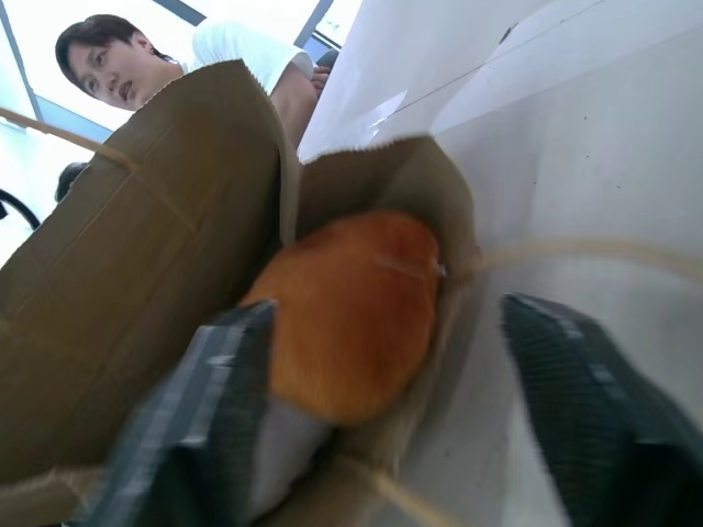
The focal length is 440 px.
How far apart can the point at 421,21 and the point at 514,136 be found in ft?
0.800

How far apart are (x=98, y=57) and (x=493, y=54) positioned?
3.178ft

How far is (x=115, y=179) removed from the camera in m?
0.185

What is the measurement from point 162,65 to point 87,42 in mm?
152

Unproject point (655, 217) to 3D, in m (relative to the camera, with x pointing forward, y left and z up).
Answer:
(0.123, -0.089, 0.014)

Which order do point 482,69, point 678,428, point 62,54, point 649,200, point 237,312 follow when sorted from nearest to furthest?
point 678,428
point 237,312
point 649,200
point 482,69
point 62,54

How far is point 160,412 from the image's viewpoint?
0.204 ft

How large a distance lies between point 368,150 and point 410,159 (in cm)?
1.8

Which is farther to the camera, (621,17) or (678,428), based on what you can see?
(621,17)

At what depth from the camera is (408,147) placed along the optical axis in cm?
17.7

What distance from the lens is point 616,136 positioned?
0.483 ft

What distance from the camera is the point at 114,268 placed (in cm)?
19.0

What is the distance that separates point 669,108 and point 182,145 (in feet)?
0.609

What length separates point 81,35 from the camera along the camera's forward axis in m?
0.902

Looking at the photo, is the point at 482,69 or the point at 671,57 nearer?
the point at 671,57

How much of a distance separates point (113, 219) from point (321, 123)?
54.1cm

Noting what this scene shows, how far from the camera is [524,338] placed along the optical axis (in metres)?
0.092

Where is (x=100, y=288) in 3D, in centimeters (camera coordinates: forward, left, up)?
(18.8, 10.8, -1.0)

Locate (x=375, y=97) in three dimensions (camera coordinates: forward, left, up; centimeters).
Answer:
(42.0, -2.9, 16.4)

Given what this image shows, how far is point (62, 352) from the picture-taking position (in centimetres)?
18.2

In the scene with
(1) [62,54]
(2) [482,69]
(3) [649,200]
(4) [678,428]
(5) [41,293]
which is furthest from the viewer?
(1) [62,54]

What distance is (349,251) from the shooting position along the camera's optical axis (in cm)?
15.8
